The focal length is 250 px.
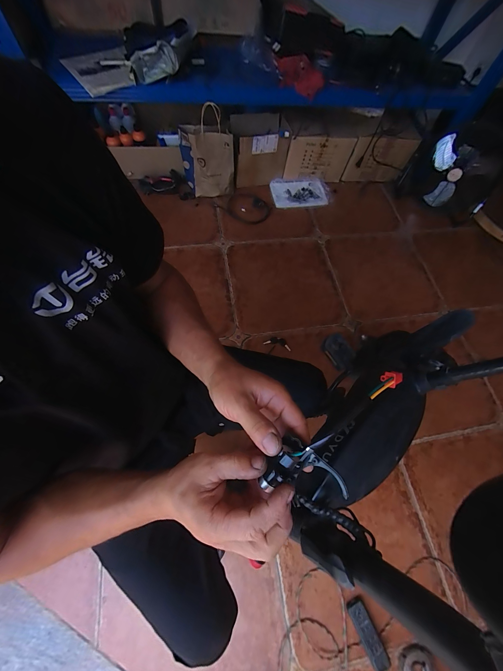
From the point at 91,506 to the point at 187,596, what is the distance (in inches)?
10.94

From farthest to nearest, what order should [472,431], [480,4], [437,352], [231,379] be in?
[480,4] → [472,431] → [437,352] → [231,379]

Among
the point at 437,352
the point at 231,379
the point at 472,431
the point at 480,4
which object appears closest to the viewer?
the point at 231,379

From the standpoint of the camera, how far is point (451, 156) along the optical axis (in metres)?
1.225

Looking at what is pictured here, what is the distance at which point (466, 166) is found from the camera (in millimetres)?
1219

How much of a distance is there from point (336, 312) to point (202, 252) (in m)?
0.663

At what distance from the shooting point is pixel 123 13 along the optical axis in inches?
36.09

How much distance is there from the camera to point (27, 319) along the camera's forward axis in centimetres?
17.9

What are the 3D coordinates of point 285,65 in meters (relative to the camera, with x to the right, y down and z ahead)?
(0.133, -1.045, 0.981)

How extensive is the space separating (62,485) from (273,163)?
4.748ft

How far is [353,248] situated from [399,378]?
45.15 inches

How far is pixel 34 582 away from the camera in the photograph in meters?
0.675

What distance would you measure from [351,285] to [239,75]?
0.993m

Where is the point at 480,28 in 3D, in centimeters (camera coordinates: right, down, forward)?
(110.4, -147.8, 121.8)

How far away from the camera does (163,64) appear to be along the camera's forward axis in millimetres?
866

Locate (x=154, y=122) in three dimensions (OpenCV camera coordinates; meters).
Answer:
(-0.423, -0.926, 1.102)

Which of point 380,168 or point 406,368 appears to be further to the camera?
point 380,168

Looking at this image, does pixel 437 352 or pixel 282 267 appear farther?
pixel 282 267

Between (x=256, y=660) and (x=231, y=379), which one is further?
(x=256, y=660)

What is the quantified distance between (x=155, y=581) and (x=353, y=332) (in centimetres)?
97.8

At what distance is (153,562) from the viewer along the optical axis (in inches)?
16.48

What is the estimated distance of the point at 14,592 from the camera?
664mm

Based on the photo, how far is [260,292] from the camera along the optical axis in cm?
111.0
